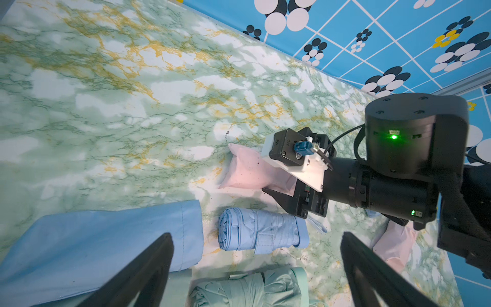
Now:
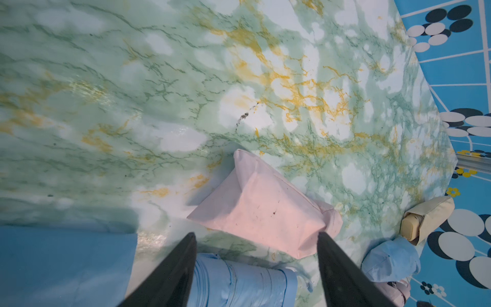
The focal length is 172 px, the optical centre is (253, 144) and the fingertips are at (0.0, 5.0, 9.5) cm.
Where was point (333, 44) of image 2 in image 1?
[258, 85]
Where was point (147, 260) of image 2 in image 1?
[207, 219]
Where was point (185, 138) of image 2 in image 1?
[204, 151]
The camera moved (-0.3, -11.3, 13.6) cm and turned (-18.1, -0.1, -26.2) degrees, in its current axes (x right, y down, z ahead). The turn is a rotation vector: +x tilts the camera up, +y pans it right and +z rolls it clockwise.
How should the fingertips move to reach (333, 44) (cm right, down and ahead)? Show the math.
Match in image 1: (258, 85)
Lens distortion: small, but non-square pixels can throw off triangulation
Estimated depth ≈ 21.3 cm
Right of the camera ≈ 9.9 cm
Down from the camera ≈ -11.6 cm
From the fingertips = (right, down, depth) - fingertips = (9.9, -11.6, 21.3) - (0.0, 5.0, 9.5) = (9.9, -16.6, 11.8) cm
Is that point where the fingertips would close? no
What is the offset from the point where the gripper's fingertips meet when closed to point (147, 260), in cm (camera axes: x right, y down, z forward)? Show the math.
Match in image 1: (207, 219)
Lens distortion: small
Without the rotation = (207, 219) rotated by (18.1, 0.1, 26.2) degrees = (195, 137)
Disparity in y = 137 - 260 = -123 px
Pixels from centre = 137 - 144 = -7 px
Depth = (focal length · move down - pixels from centre · move ahead) / disparity = (172 · (-11.3) - (-7) · 13.6) / (-123) = (-1943.6 - (-95.2)) / (-123) = -1848.4 / (-123) = 15.0 cm
Right of the camera ≈ -9.3 cm
Down from the camera ≈ 9.5 cm
From the fingertips = (right, down, depth) - fingertips = (-9.3, 9.5, 15.0) - (0.0, 5.0, 9.5) = (-9.3, 4.5, 5.5) cm
Is that point where the fingertips would close? no
